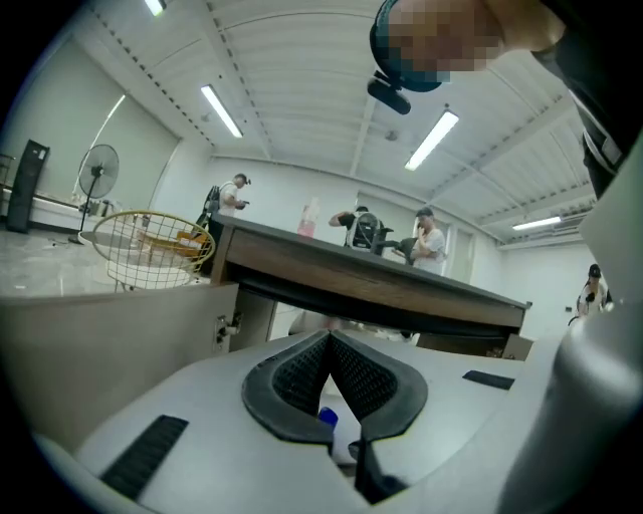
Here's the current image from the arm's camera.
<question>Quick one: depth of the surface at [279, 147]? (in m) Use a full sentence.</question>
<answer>The estimated depth of the surface at [279, 147] from the camera is 2.76 m.</answer>
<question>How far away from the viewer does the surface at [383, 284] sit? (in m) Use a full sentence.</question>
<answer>From the lens, the surface at [383, 284] is about 0.19 m away.</answer>
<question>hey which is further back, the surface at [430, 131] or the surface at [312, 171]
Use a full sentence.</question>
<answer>Ranking the surface at [430, 131] and the surface at [312, 171] by depth, the farther comes out as the surface at [312, 171].</answer>
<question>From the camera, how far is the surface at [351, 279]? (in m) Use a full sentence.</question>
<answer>From the viewpoint of this photo, the surface at [351, 279] is 0.19 m away.</answer>
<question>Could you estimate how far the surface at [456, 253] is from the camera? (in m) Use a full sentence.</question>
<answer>The surface at [456, 253] lies at roughly 3.05 m from the camera.</answer>
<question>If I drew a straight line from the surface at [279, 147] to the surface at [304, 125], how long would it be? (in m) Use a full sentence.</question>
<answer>The 3D distance between the surface at [279, 147] and the surface at [304, 125] comes to 0.92 m.</answer>
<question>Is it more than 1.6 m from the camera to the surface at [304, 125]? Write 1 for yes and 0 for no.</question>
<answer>1</answer>
